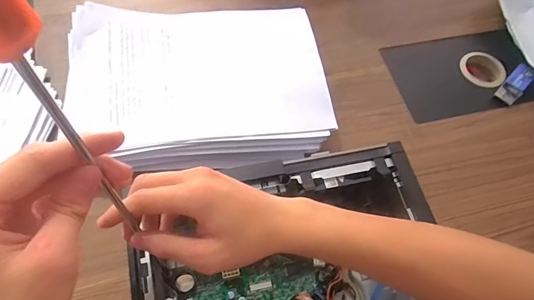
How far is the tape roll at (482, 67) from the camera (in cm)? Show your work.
Opposite edges: (459, 70), (506, 70)
Actual size ≈ 7.3 cm
Apparent size = 506 − 459 = 47 px
Focal length ≈ 370 px
Distance from the camera = focal length × actual size / apparent size = 370 × 7.3 / 47 = 57.5 cm
